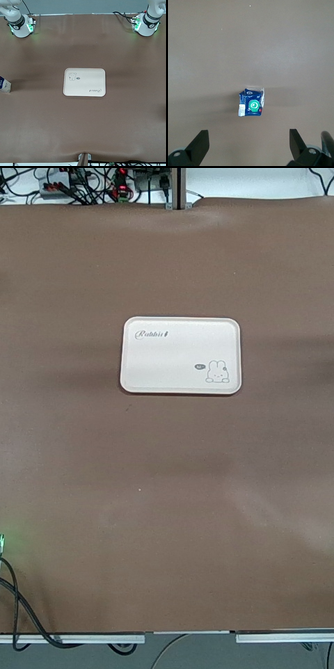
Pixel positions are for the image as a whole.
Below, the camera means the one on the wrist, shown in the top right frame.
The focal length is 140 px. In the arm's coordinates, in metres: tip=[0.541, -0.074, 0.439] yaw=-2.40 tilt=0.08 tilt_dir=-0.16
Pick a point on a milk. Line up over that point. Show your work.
Milk: at (252, 106)
Going straight down, the gripper lands at: (257, 96)
Gap right in the picture ~ -0.018 m
Gap up in the picture ~ -0.027 m
Picture right, in the arm's axes = (cos(yaw), sin(yaw)) = (cos(-2.40), sin(-2.40)) = (-0.737, -0.675)
Picture up, in the arm's axes = (-sin(yaw), cos(yaw)) = (0.675, -0.737)
Move = gap right * picture right + gap up * picture up = -0.018 * (-0.737, -0.675) + (-0.027) * (0.675, -0.737) = (-0.005, 0.032) m
Goal = tip + move = (0.541, -0.074) + (-0.005, 0.032) = (0.536, -0.042) m
Length of the move = sqrt((-0.005)**2 + 0.032**2) = 0.032 m
Lined up to begin with (within 0.02 m)? 0.032 >= 0.02, so no
